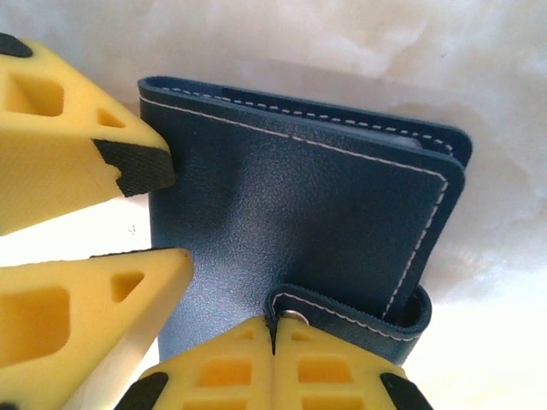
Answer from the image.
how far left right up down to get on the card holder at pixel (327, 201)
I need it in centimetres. right: 1.1, up: 4.2
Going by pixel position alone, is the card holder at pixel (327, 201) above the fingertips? yes
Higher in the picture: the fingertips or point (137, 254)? point (137, 254)
